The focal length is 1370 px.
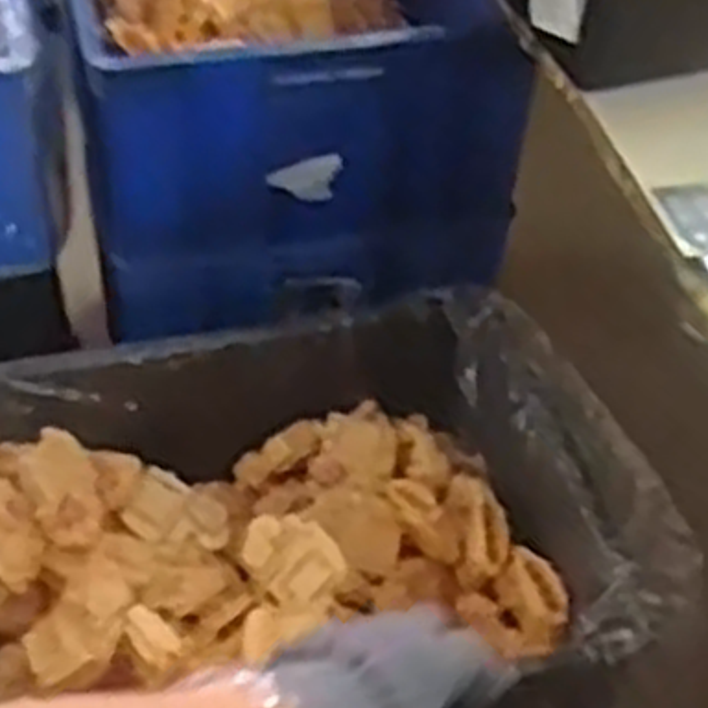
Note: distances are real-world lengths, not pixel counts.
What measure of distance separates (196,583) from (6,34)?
1.633 feet

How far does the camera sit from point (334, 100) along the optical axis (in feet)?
4.099

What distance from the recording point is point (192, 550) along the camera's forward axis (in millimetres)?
1255

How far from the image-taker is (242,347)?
4.137ft

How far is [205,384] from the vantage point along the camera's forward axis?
49.65 inches

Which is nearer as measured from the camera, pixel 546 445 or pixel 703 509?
pixel 546 445

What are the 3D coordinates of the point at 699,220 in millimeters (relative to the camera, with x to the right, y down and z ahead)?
(221, -86, 893)

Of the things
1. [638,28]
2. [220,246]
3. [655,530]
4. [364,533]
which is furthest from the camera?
[220,246]

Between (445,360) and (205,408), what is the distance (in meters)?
0.231

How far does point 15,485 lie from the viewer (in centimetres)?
117.5

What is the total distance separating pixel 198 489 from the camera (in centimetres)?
129.7

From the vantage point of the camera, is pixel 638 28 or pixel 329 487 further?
pixel 329 487

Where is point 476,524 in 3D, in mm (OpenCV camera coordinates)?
(108, 150, 1213)

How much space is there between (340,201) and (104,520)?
0.382m

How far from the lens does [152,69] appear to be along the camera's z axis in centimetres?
118.2

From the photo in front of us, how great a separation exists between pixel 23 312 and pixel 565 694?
0.710 metres

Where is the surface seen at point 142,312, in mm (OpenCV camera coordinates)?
(-218, -43, 1409)

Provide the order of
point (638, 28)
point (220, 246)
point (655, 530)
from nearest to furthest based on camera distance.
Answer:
point (638, 28)
point (655, 530)
point (220, 246)

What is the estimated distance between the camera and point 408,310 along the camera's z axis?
1.280 metres

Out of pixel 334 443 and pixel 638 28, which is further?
pixel 334 443

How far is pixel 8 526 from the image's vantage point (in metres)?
1.147

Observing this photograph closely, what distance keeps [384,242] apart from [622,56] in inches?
17.43

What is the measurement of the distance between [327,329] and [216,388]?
11.6 centimetres
